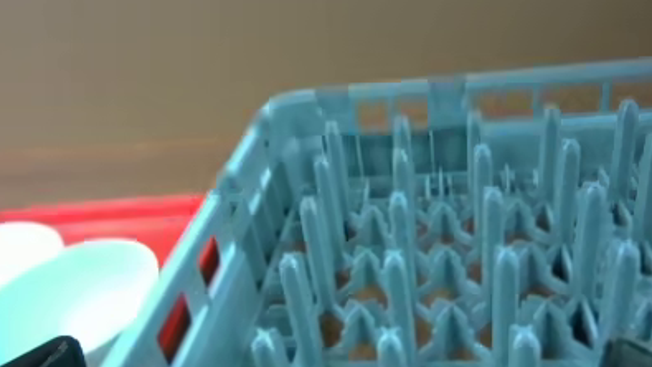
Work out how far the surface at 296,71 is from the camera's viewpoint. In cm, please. Approximately 61.6 cm
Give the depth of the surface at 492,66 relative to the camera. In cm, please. Approximately 57.8 cm
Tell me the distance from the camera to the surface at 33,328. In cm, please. Approximately 37.4 cm
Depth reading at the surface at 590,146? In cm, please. Approximately 43.5 cm
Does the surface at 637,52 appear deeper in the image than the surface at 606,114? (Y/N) Y
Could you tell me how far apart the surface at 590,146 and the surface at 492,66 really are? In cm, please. Approximately 17.6 cm
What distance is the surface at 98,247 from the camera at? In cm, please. Approximately 39.5 cm
